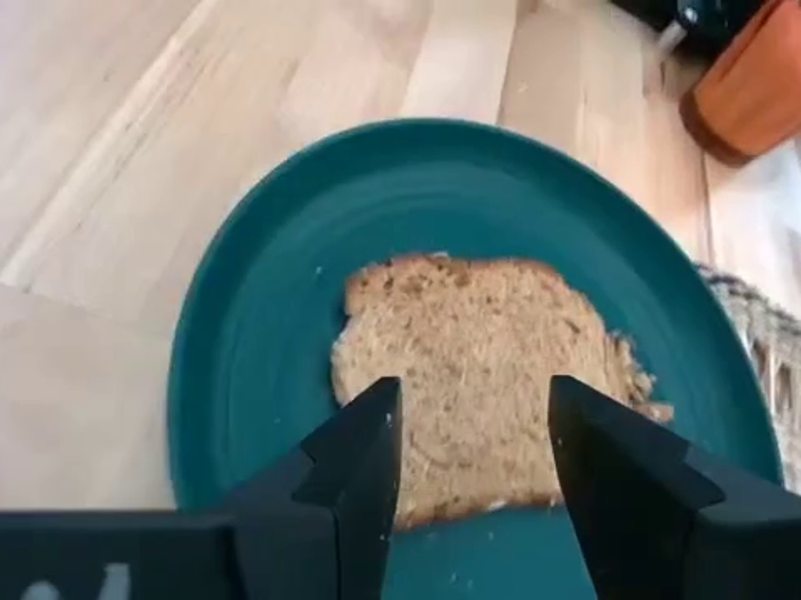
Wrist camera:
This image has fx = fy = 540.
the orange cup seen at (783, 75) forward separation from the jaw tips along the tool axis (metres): 0.217
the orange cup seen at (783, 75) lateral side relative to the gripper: right
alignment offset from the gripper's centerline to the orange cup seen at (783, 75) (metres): right: 0.179, then up: 0.070
